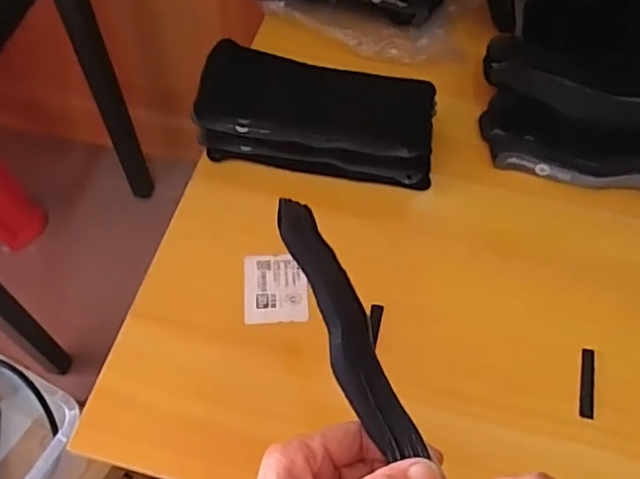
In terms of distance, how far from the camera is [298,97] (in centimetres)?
52.0

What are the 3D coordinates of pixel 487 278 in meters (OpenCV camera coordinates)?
(0.140, 0.032, 0.495)

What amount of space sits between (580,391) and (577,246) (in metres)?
0.13

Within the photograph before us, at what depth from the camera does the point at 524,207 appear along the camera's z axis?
1.736 ft

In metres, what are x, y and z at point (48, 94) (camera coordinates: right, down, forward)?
(-0.481, -0.256, 1.050)

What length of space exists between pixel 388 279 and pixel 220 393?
0.16m

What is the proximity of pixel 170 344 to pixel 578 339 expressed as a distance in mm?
309

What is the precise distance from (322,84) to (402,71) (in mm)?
105

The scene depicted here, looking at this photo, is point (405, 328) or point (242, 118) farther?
point (242, 118)

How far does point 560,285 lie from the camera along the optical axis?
487mm

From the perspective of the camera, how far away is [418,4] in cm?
59.7

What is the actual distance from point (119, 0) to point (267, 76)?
439mm

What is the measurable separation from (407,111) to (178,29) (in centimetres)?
51.2

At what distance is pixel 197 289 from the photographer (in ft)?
1.50

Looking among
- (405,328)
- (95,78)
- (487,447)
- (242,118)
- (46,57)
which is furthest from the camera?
(46,57)

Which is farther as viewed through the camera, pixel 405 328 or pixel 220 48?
pixel 220 48

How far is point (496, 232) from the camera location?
52.0 centimetres

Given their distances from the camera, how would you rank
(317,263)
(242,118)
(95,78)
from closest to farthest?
1. (317,263)
2. (242,118)
3. (95,78)

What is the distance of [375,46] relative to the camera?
0.59m

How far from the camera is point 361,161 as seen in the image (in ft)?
1.70

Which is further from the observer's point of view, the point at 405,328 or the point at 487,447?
the point at 405,328

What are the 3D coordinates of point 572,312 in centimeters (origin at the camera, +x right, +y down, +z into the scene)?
(20.1, 5.8, 47.2)

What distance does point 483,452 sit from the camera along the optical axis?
411mm
